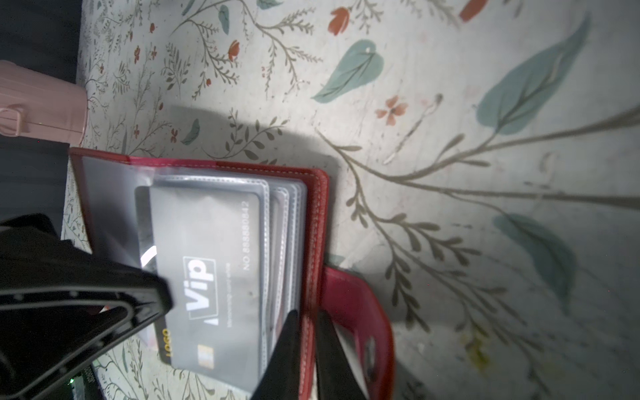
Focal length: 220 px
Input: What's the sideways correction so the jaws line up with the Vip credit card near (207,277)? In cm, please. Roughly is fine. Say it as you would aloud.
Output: left by four centimetres
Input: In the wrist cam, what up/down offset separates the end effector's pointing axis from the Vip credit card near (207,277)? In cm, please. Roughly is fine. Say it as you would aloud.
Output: up by two centimetres
